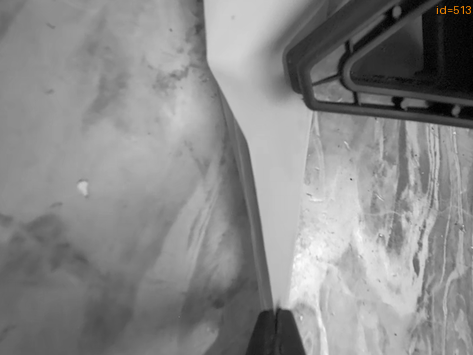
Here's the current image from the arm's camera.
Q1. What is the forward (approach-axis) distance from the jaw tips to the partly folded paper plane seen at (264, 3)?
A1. Still 5.6 centimeters.

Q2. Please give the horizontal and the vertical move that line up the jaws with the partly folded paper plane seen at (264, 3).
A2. Roughly 0.3 centimeters left and 8.9 centimeters up.

